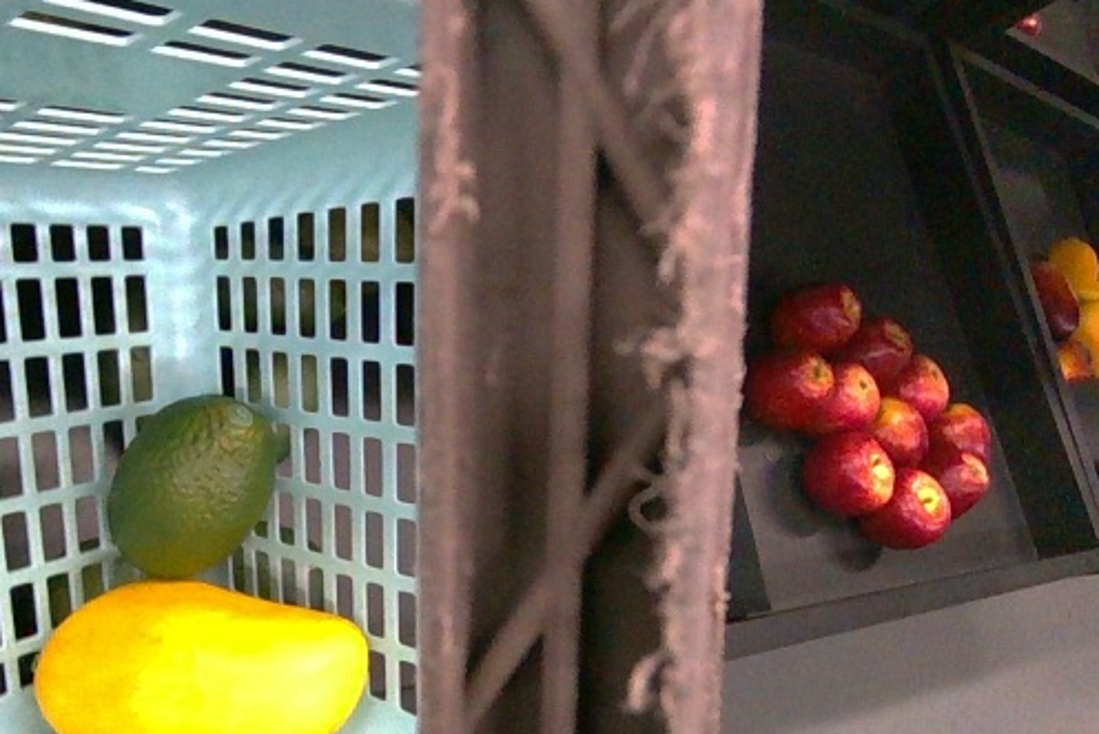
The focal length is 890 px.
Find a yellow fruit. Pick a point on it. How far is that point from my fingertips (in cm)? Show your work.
Where the fingertips would meet: at (536, 605), depth ≈ 10.2 cm
Yellow fruit: at (189, 675), depth ≈ 28.8 cm
Forward = object depth - fingertip depth = 28.8 - 10.2 = 18.6 cm
Right of the fingertips ≈ -9.4 cm
Down from the fingertips ≈ 5.7 cm
Total distance = √(forward² + right² + down²) = √(18.6² + (-9.4)² + 5.7²) = 21.6 cm
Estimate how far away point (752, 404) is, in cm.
80.6
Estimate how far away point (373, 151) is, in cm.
27.1
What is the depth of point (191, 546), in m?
0.319
